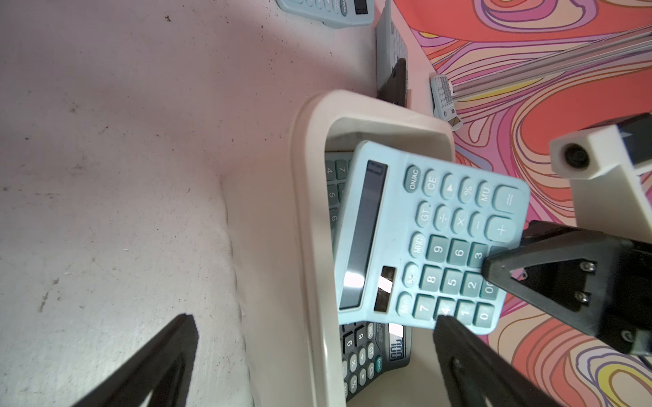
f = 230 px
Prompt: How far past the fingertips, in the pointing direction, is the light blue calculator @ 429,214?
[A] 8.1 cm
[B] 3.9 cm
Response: A

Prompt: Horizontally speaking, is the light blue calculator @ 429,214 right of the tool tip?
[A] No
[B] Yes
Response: B

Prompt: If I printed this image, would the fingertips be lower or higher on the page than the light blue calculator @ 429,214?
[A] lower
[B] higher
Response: A

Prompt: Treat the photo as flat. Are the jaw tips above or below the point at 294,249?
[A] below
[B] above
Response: A

